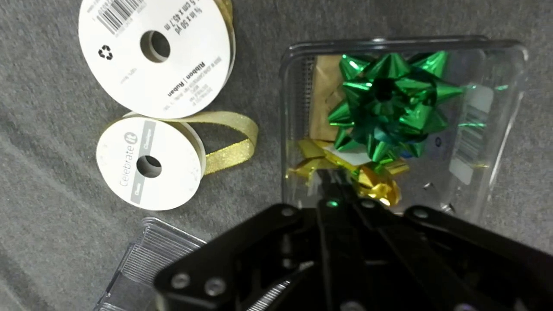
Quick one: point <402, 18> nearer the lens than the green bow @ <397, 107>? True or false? False
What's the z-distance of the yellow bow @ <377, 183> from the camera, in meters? 0.181 m or so.
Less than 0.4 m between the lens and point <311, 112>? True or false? True
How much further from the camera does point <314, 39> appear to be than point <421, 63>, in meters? That's about 0.063 m.
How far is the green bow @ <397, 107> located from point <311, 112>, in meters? They're about 0.049 m apart.
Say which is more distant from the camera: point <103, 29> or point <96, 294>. Point <96, 294> lies farther out.
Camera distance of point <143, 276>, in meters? It's roughly 0.324 m from the lens.
